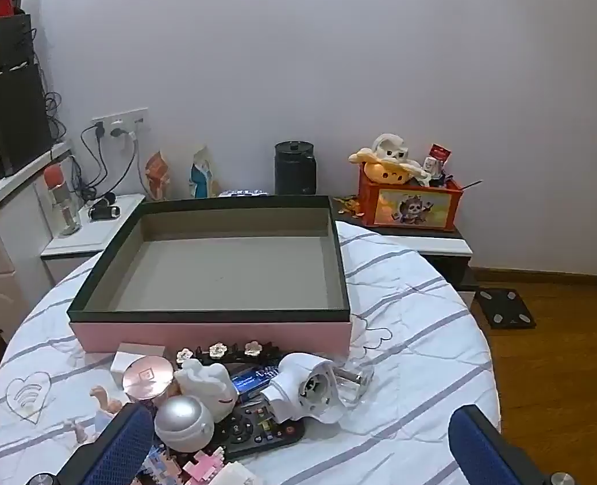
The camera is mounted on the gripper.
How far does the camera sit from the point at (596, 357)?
Approximately 114.0 cm.
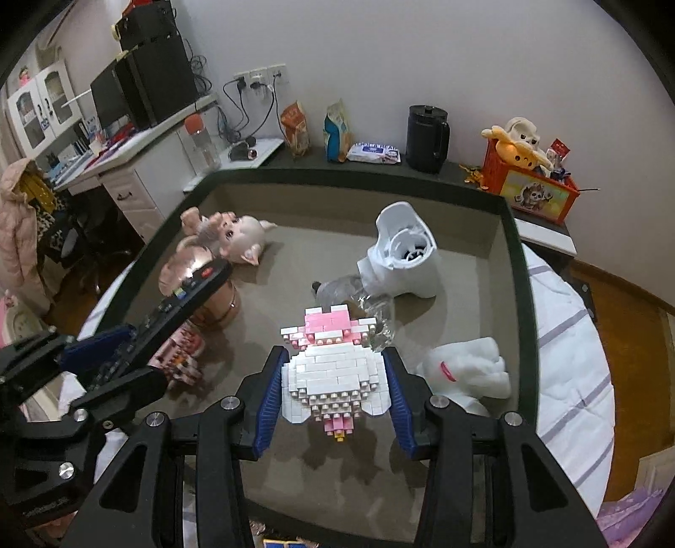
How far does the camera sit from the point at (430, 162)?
Approximately 76.4 cm.
